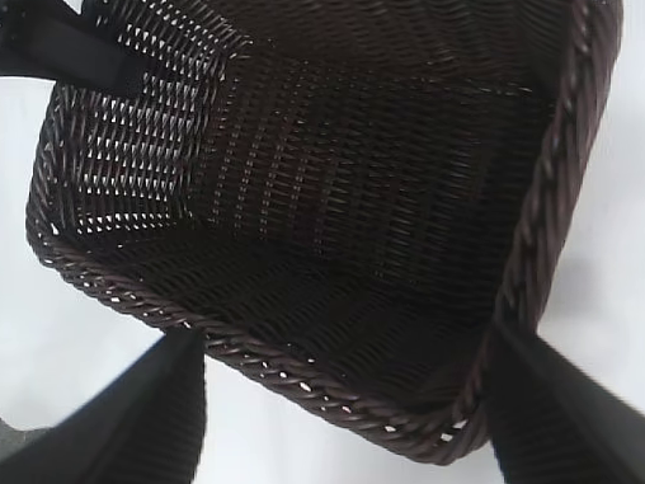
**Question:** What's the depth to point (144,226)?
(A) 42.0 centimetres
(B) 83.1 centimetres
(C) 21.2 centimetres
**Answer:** A

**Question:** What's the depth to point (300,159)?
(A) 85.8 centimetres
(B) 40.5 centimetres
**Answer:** B

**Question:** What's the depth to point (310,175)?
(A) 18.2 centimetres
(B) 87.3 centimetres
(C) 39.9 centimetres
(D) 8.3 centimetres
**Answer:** C

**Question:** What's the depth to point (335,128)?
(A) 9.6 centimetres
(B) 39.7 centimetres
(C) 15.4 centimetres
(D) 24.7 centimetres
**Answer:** B

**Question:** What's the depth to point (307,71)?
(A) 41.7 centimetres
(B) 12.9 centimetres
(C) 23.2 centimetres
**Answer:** A

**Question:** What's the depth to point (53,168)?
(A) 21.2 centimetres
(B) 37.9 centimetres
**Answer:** B

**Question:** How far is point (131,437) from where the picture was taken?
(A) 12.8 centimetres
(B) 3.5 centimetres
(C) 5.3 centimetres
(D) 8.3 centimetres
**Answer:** D

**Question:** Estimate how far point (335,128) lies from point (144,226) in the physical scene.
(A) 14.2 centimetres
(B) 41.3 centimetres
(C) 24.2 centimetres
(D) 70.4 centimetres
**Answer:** A

